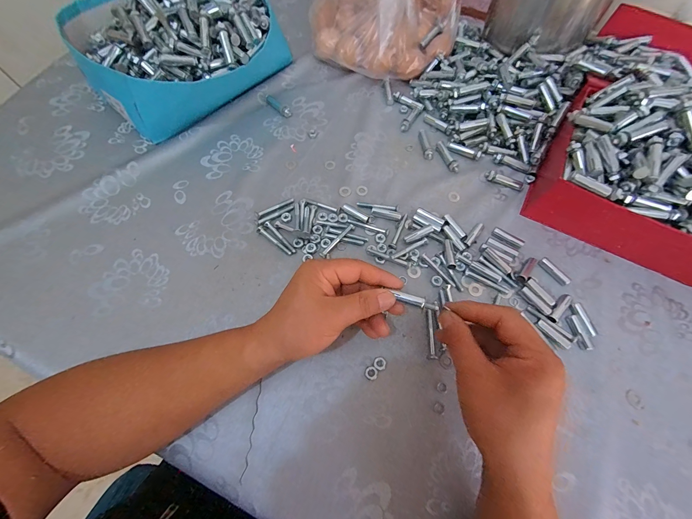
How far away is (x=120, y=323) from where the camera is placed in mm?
331

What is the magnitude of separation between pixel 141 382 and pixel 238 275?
148 mm

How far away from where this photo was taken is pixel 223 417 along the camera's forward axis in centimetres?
29.8

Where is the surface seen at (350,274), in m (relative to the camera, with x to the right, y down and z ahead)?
(0.004, 0.014, 0.267)

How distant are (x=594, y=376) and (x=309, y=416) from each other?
0.31 m

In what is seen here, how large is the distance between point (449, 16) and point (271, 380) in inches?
24.44

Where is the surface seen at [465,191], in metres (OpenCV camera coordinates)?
(0.169, -0.096, 0.414)

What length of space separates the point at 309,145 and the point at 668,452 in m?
0.55

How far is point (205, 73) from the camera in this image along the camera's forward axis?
1.299 ft

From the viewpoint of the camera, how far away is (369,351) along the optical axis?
32.4cm

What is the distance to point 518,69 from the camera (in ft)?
1.48

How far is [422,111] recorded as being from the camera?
0.47 meters

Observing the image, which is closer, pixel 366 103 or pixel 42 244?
pixel 42 244

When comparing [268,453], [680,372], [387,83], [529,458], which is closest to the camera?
[529,458]

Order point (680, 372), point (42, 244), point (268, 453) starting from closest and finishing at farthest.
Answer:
point (268, 453)
point (680, 372)
point (42, 244)

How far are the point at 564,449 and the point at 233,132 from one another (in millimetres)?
573

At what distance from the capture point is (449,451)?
0.950 ft

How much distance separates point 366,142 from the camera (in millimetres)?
449

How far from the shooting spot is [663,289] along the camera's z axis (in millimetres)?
360

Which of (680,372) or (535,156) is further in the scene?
(535,156)

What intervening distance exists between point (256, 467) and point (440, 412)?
0.19 metres

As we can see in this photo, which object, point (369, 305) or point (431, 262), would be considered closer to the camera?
point (369, 305)

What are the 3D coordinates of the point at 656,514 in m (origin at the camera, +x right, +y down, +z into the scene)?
(0.291, 0.239, 0.274)
